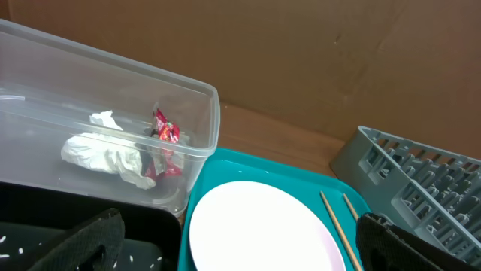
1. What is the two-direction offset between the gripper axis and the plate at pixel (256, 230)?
Right 2 centimetres, down 16 centimetres.
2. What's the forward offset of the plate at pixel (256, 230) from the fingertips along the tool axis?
Approx. 15 centimetres.
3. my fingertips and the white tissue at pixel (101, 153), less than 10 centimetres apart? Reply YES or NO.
NO.
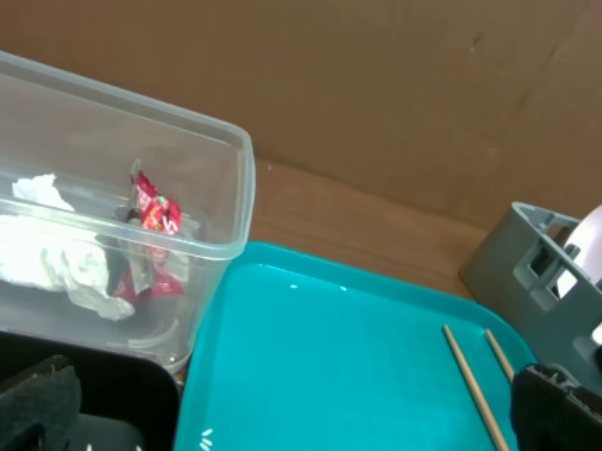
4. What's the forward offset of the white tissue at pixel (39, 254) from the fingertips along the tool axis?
Approx. 17 centimetres.
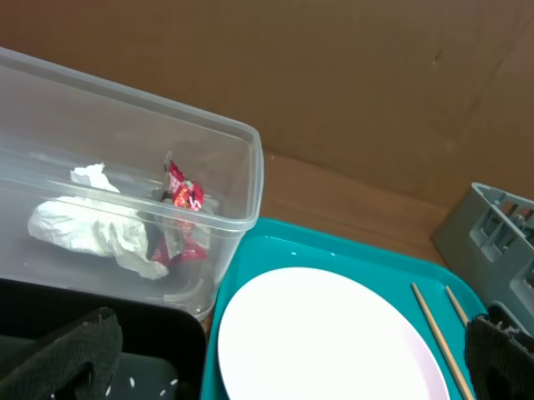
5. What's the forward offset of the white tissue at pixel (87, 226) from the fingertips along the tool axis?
Approx. 17 centimetres.
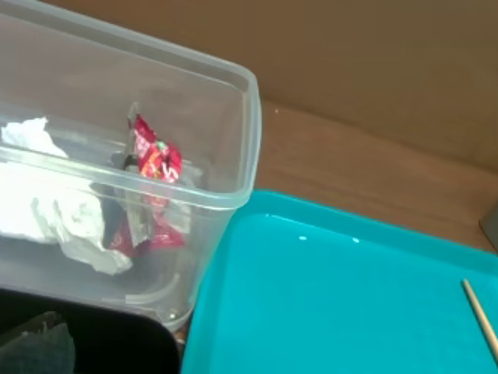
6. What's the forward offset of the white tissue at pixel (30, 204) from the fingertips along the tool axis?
Approx. 17 centimetres.
